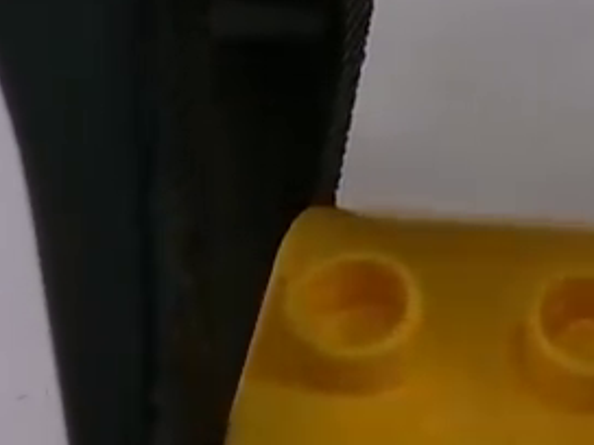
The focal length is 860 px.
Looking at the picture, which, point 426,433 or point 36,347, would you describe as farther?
point 36,347

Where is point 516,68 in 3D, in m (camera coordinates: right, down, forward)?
(0.047, -0.033, 0.181)

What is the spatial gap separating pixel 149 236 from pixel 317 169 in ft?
0.128

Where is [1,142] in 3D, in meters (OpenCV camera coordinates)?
(-0.059, -0.015, 0.190)

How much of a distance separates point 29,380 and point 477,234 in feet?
0.317

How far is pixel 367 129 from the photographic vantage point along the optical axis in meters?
0.174

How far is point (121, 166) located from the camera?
0.049m

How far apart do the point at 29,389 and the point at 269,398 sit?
0.296ft

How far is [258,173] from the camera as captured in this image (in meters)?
0.079

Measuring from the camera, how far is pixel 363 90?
0.602 ft

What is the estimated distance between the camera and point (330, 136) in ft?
0.299

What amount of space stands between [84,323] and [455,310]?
0.090 ft

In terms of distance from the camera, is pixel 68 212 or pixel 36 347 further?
pixel 36 347

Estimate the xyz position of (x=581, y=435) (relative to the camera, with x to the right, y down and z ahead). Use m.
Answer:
(0.020, 0.015, 0.056)

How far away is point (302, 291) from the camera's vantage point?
65 mm

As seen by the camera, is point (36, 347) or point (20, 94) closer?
point (20, 94)

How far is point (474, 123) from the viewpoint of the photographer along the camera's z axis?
0.560ft

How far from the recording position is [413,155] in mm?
167

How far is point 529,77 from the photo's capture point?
7.03 inches

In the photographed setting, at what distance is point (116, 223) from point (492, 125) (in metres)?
0.131
